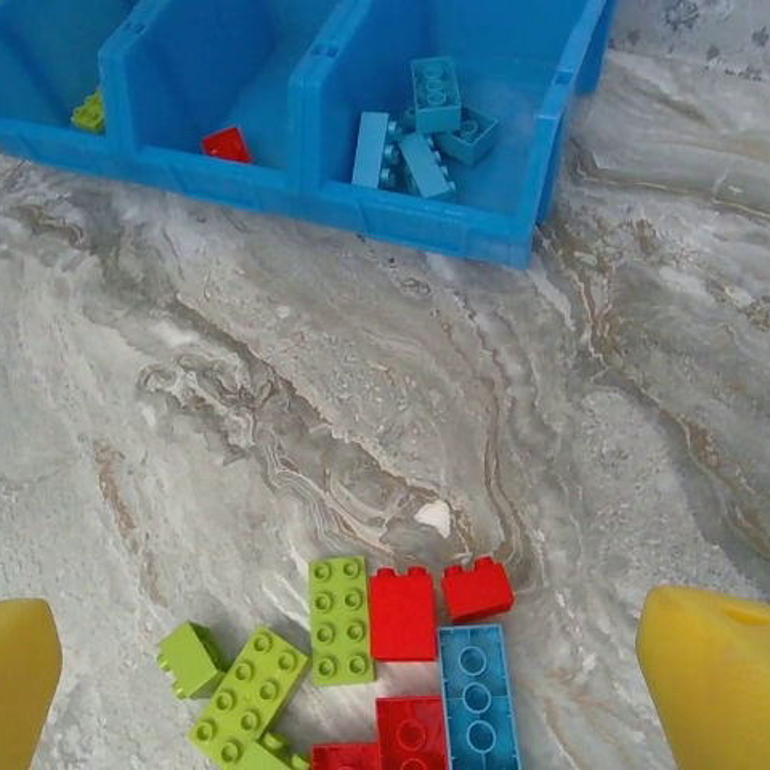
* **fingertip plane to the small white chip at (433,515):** 0.221 m
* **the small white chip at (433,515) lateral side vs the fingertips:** right
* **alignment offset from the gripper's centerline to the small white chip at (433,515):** 0.053 m right and 0.147 m down
